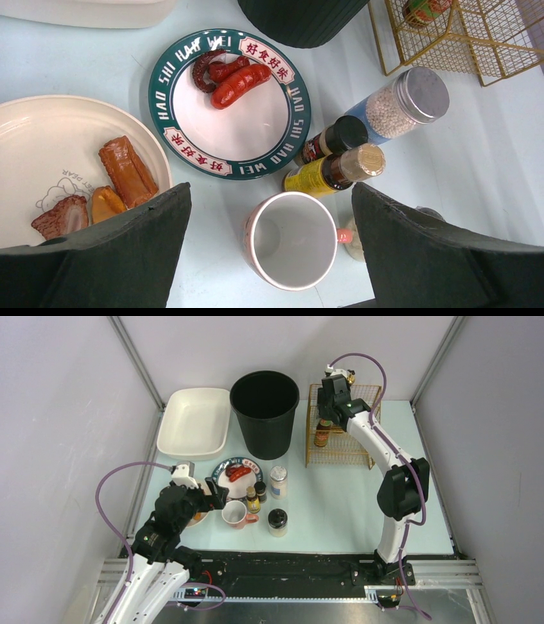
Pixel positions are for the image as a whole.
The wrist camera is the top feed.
> From this photo, how wide is the green-rimmed plate at (x=160, y=90), in millimetres? Number only.
199
> what's the real distance the mug at (x=292, y=240) to the silver-lidded jar at (x=404, y=103)
Use millimetres. Number only.
182
> Quick one: is the mug at (x=292, y=240) under 200 millimeters wide? True or false?
true
> What's the range from the camera to the silver-lidded jar at (x=404, y=103), in millimetres? Number only.
266
> Find the depth of the green-rimmed plate at (x=160, y=90). Use millimetres. Number only.
315
